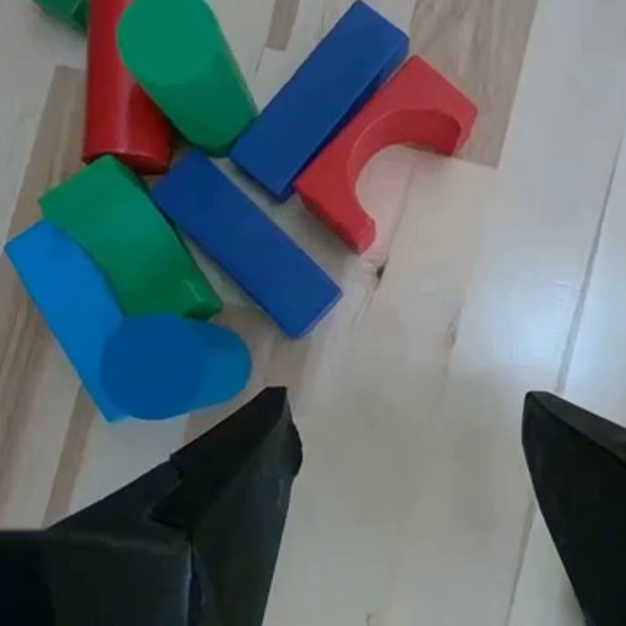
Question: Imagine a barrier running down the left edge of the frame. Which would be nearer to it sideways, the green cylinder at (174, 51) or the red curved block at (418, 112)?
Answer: the green cylinder

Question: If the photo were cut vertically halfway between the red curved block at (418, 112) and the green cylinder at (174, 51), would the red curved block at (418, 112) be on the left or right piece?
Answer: right

